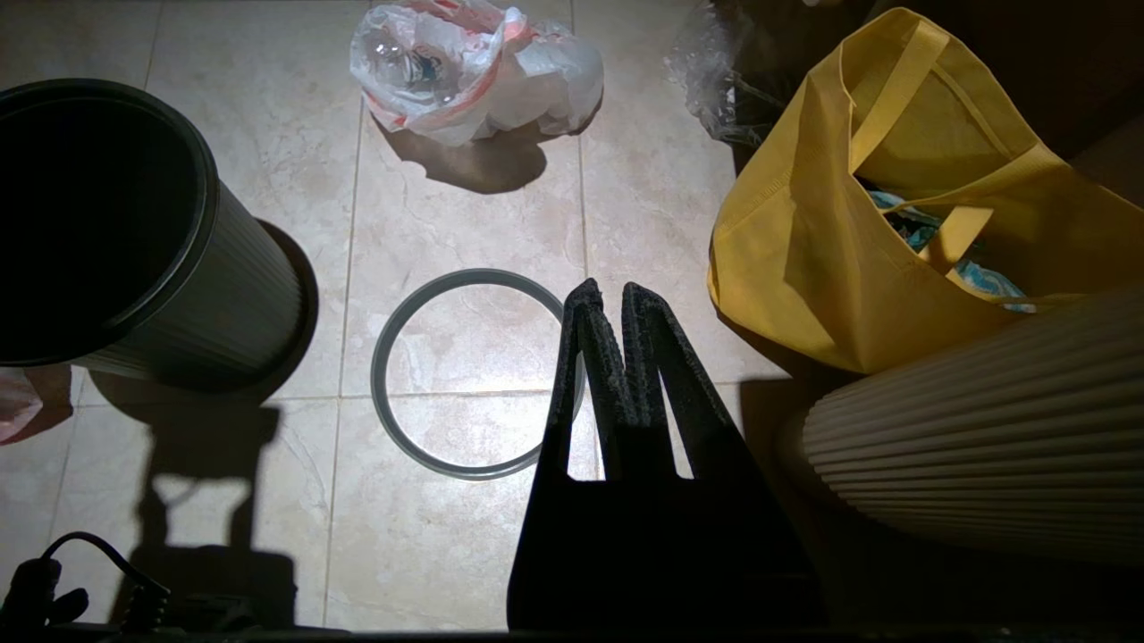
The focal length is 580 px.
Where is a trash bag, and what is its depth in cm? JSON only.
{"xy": [466, 72], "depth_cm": 62.6}
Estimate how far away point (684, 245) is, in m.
0.94
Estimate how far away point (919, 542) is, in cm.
76.4
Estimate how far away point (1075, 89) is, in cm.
72.8
